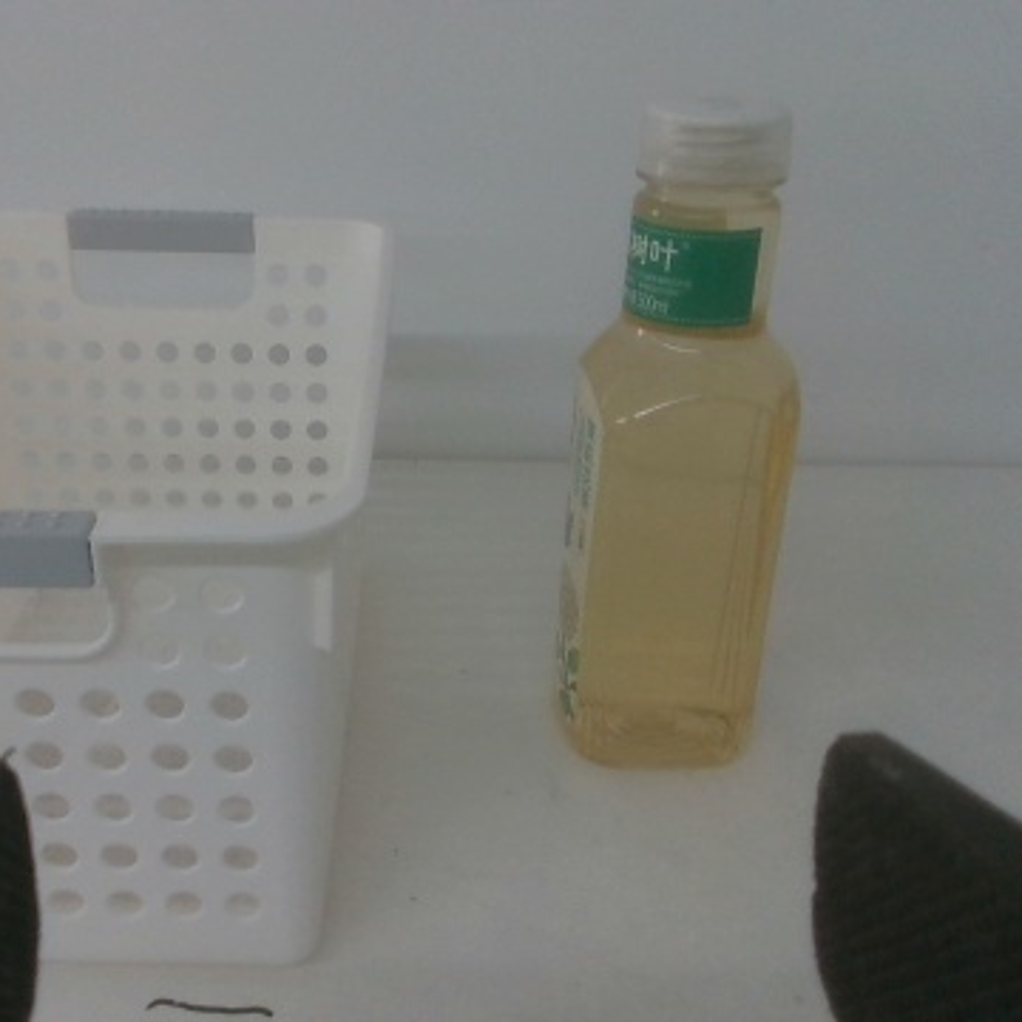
camera depth of the bottle	345 millimeters
estimated width of the bottle	61 millimeters
